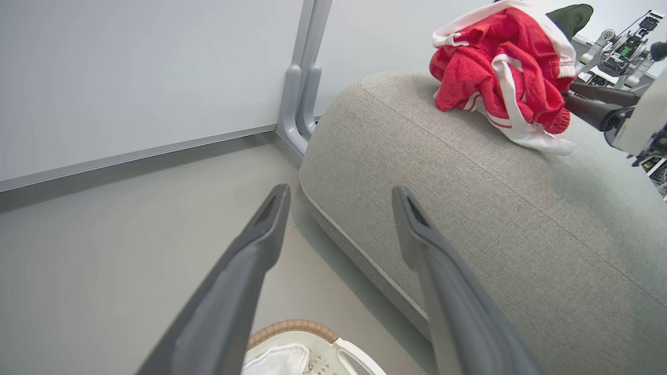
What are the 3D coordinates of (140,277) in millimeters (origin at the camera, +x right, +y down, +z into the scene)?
(-302, 156, 382)

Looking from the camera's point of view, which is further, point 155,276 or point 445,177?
point 155,276

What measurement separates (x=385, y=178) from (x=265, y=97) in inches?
15.34

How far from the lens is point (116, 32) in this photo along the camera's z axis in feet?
1.10

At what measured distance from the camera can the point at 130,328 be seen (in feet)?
1.09

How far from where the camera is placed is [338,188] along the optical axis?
1.320ft

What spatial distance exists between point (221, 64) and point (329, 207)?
0.33 m

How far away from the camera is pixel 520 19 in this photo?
279mm

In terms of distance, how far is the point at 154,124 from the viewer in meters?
0.45

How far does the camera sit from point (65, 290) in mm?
336

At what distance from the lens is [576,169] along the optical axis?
307 mm

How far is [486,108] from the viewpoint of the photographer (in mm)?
307

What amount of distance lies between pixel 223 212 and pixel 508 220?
1.573 feet

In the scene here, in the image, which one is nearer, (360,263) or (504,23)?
(504,23)

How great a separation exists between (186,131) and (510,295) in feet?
1.93

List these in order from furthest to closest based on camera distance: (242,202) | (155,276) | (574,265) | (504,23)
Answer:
1. (242,202)
2. (155,276)
3. (504,23)
4. (574,265)

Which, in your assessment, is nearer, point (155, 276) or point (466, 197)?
point (466, 197)

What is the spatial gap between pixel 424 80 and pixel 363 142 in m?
0.14

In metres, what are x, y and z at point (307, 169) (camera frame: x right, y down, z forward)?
(-0.049, -0.016, 0.454)

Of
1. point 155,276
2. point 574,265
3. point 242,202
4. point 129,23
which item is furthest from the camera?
point 242,202

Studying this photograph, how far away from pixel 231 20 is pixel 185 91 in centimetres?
14.9

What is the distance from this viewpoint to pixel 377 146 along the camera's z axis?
0.34m

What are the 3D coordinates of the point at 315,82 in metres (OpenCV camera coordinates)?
(-0.052, -0.248, 0.664)
